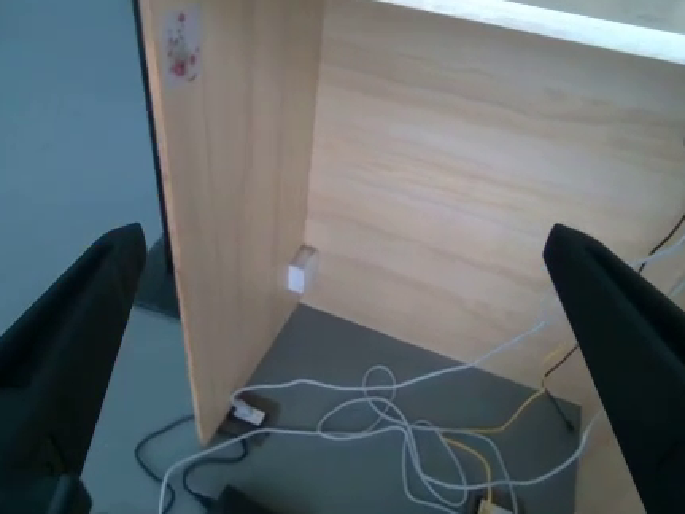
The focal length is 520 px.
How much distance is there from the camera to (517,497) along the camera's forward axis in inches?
45.57

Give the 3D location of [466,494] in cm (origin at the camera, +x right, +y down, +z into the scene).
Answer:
(26.6, 51.3, 114.9)

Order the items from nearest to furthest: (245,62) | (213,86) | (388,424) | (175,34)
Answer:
(175,34) → (213,86) → (245,62) → (388,424)

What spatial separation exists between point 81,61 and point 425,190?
2064mm

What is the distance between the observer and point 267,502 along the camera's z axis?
3.594ft

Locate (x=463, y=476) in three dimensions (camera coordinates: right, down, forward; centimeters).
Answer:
(26.5, 48.5, 117.4)

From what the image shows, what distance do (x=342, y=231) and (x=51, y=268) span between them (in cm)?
92.4

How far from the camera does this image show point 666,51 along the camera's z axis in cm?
34.4

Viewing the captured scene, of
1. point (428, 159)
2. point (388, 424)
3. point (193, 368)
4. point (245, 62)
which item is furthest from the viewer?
point (388, 424)

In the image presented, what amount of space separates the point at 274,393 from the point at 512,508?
0.580 meters

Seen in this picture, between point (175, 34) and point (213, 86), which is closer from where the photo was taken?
point (175, 34)

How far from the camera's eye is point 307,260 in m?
1.285

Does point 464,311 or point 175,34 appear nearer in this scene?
point 175,34

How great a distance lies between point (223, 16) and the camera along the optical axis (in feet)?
2.069

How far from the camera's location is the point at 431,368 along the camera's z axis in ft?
4.433

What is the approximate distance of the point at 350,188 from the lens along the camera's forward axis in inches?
46.57

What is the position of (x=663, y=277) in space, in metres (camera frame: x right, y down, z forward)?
(0.617, 0.041, 1.050)

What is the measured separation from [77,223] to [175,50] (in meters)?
1.347

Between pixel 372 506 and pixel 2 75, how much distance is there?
2.393 metres

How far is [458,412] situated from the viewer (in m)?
1.274

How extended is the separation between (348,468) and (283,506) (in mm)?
163

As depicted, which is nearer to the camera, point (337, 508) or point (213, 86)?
point (213, 86)

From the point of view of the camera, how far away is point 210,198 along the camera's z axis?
748 mm
